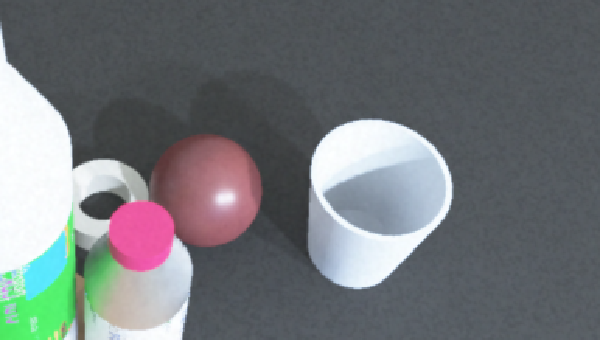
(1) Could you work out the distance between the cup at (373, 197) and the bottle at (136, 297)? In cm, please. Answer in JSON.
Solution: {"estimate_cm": 20.4}
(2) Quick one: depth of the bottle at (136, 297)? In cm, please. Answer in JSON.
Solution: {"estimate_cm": 46.4}
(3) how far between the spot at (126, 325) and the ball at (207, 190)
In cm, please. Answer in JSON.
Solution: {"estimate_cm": 10.5}
